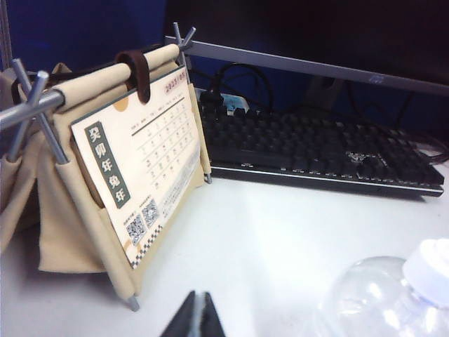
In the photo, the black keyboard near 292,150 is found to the right of the gripper.
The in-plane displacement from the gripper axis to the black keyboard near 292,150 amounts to 4 in to the right and 4 in down.
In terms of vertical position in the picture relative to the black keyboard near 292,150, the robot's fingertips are further down.
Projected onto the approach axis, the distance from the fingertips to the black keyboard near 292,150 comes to 13 in.
